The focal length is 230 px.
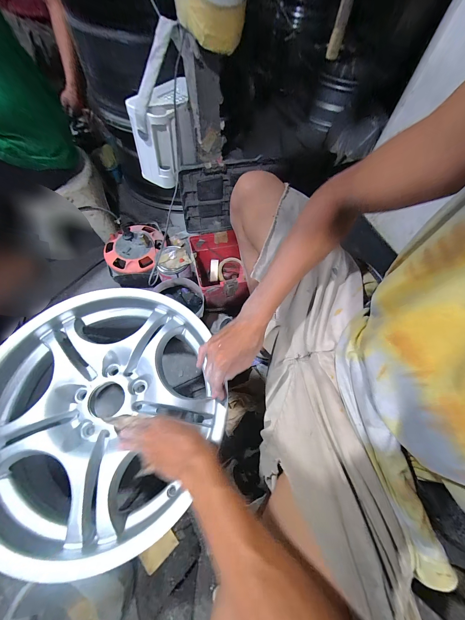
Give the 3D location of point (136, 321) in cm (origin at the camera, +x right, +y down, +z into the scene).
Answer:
(-24.0, 2.8, 58.0)

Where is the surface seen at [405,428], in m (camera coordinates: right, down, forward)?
(0.172, 0.118, 0.232)

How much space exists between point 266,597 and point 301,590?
2.9 centimetres

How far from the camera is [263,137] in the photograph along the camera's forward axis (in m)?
1.070

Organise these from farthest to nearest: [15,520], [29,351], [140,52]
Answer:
1. [140,52]
2. [29,351]
3. [15,520]

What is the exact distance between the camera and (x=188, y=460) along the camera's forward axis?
11.78 inches

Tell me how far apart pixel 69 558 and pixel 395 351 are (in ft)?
1.681

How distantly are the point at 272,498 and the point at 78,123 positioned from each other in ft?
4.833

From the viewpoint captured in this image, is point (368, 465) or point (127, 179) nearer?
point (368, 465)

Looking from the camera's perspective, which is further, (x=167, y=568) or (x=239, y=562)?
(x=167, y=568)

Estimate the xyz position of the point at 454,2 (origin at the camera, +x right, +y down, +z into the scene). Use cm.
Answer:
(29.9, -41.5, 31.3)

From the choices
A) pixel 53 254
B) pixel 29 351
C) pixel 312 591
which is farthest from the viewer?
pixel 53 254

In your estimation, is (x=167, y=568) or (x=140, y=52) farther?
(x=140, y=52)

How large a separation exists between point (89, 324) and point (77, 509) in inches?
13.50

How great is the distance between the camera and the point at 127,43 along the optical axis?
0.545 meters

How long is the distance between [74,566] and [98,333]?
42.0 centimetres

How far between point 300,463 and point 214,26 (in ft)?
2.096

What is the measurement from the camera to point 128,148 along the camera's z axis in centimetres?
79.4

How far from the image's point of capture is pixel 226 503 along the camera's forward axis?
0.800ft

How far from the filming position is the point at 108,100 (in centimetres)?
66.6

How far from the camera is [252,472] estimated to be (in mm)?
527

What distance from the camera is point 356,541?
0.253m

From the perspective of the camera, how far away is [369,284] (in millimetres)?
400
